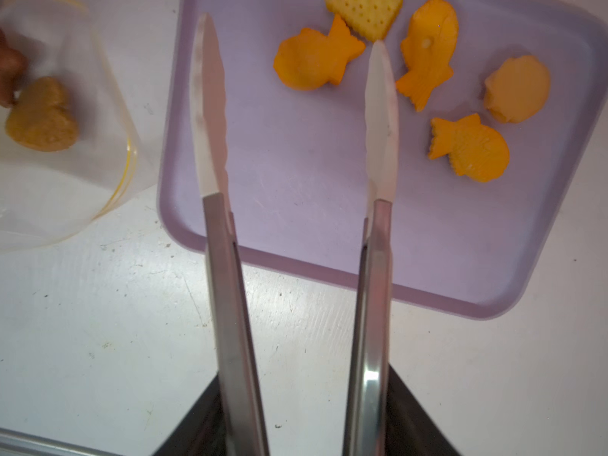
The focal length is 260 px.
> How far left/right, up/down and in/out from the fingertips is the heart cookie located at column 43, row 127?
19.2 centimeters to the left, 6.6 centimeters up, 12.8 centimeters forward
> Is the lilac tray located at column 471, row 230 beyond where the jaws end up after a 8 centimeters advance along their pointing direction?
Yes
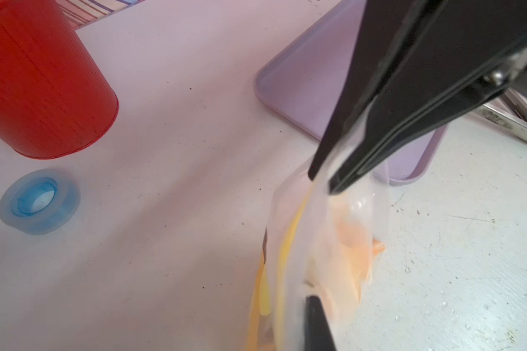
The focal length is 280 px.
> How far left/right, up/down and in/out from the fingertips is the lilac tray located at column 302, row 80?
0.1 centimeters to the right, 0.5 centimeters up, 30.2 centimeters forward
